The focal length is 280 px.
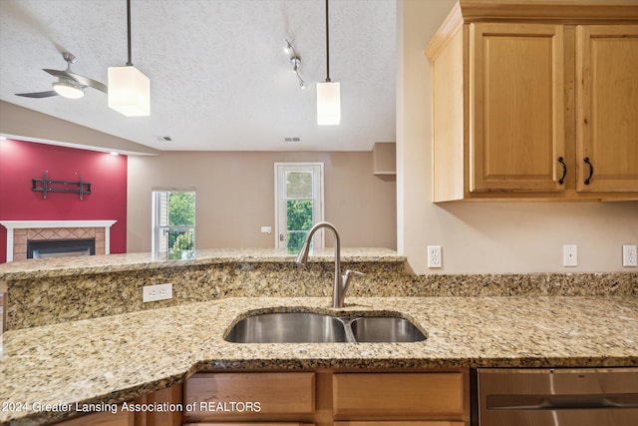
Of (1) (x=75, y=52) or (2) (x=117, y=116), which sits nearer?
(1) (x=75, y=52)

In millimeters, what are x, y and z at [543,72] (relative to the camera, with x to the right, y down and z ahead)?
(924, -578, 1132)

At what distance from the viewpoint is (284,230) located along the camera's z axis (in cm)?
539

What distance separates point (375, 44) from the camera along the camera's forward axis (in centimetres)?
262

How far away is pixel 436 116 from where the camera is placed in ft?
4.58

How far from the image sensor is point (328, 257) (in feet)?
4.56

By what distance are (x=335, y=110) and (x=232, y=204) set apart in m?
4.28

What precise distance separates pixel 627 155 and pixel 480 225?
60 centimetres

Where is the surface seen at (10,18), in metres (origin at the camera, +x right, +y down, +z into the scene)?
(-2.58, -1.63, 2.31)

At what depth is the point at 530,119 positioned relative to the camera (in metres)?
1.13

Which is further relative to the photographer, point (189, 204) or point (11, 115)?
point (189, 204)

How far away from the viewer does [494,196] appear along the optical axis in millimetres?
1133

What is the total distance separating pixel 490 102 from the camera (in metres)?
1.12

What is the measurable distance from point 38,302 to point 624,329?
7.17 ft

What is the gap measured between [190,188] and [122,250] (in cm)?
177

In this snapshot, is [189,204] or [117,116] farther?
[189,204]

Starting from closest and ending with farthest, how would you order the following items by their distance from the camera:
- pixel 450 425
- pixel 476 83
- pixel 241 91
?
pixel 450 425 < pixel 476 83 < pixel 241 91

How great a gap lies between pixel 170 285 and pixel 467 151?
4.72 feet

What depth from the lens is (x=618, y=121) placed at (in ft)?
3.72

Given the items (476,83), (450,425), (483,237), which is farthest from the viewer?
(483,237)

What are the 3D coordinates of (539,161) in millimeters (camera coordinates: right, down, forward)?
(903, -212, 1126)

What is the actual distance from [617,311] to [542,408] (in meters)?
0.72

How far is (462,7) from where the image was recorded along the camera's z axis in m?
1.11
